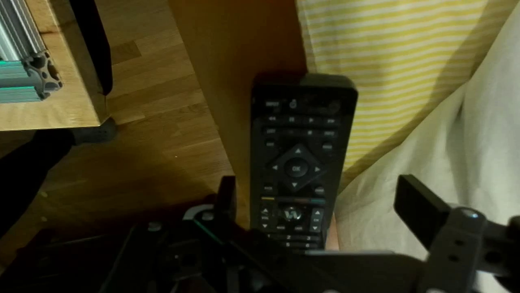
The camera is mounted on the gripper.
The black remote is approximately 54 mm in width.
